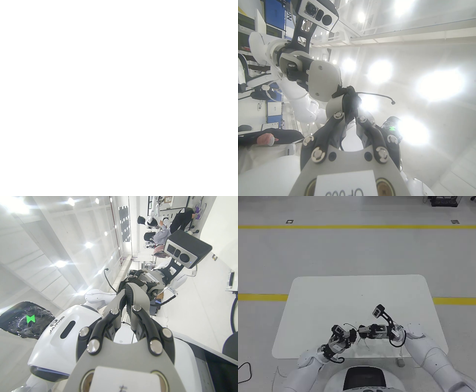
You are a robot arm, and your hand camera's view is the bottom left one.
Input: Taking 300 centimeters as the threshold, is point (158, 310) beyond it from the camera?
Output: Yep.
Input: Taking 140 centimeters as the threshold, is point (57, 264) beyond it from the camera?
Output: Yep.
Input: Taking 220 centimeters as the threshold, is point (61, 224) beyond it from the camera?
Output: Yep.
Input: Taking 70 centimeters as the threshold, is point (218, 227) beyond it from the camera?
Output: Nope.
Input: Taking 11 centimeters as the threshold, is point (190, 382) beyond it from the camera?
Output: Yep.
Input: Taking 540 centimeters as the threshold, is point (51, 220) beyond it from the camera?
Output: Nope.
